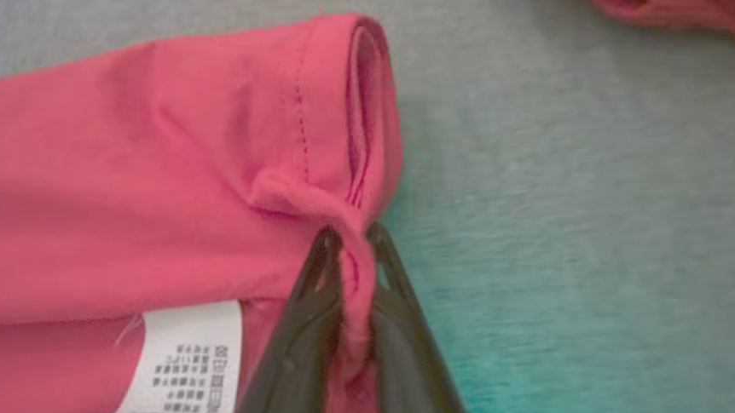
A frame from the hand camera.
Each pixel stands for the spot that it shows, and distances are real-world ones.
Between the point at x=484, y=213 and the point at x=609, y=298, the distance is 3.8 cm.
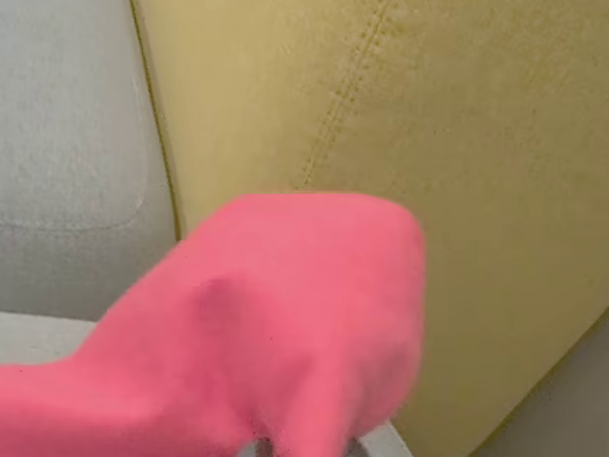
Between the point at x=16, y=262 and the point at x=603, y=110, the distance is 34.8 cm.
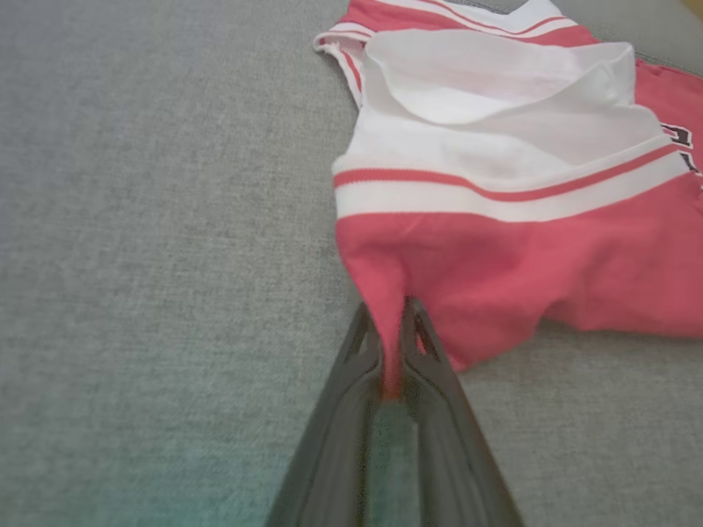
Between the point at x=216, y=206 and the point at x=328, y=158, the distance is 4.4 cm.
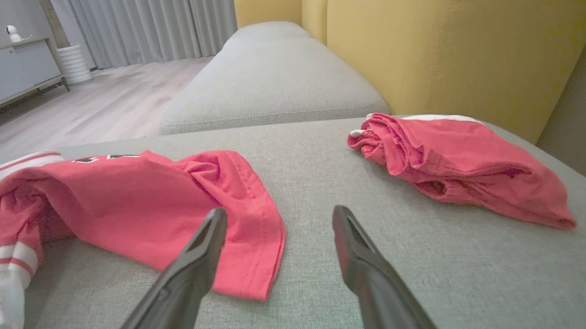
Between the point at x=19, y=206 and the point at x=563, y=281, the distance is 39.0 cm.
